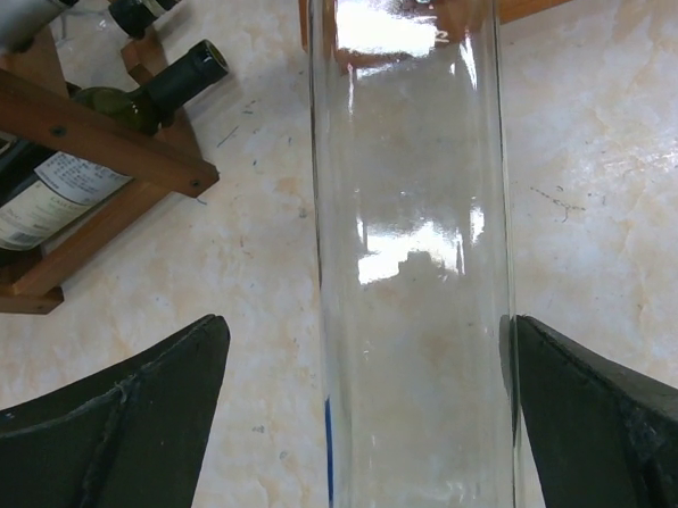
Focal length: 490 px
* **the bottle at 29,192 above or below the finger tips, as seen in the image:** above
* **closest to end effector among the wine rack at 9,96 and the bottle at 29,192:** the wine rack
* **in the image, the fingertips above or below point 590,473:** above
